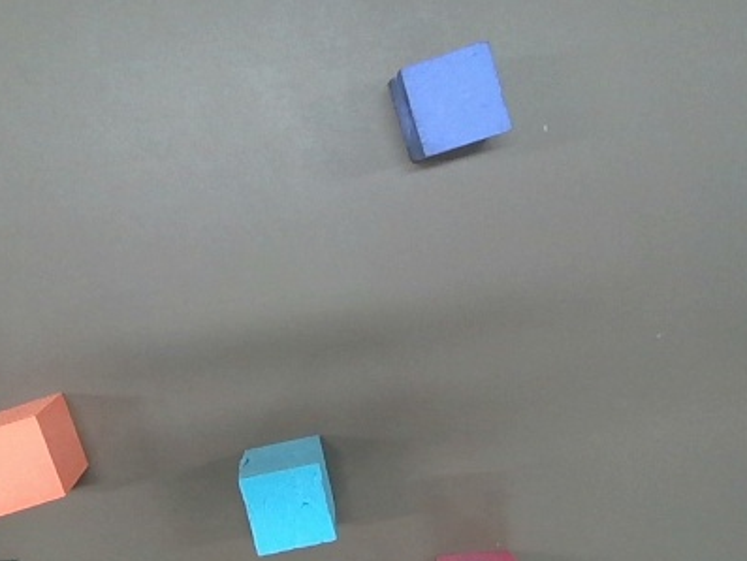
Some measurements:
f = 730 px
Q1. If a person has spotted the orange cube at (23, 456), is looking rightward in the picture the right advice for finding the sky-blue block at (283, 477)? Answer in JSON.
A1. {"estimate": "yes"}

Q2. After mirroring the image horizontally, which of the two has the smaller x coordinate, the sky-blue block at (283, 477) or the orange cube at (23, 456)? Answer in JSON.
A2. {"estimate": "the sky-blue block"}

